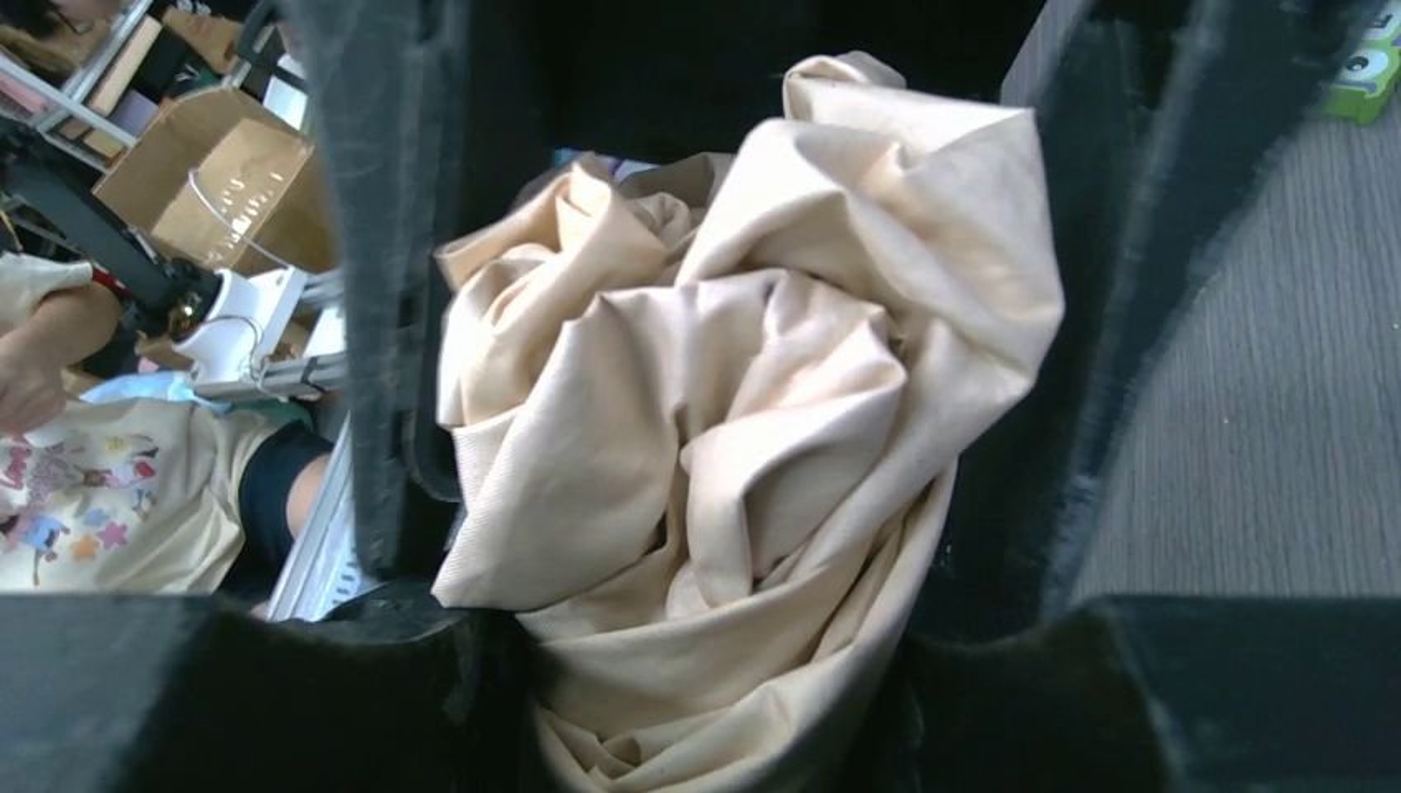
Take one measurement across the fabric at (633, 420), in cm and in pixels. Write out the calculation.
Real size ≈ 5.7 cm
Opposite edges: (439, 418), (987, 426)
Apparent size = sqrt((987 - 439)^2 + (426 - 418)^2) = 548 px
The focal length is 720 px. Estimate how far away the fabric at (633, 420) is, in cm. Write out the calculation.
Depth = focal length * real size / apparent size = 720 * 5.7 / 548 = 7.5 cm
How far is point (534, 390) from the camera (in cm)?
6.7
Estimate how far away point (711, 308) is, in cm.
6.9
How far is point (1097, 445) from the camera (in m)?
0.074
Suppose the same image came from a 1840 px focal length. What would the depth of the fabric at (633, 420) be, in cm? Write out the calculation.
Depth = focal length * real size / apparent size = 1840 * 5.7 / 548 = 19.1 cm
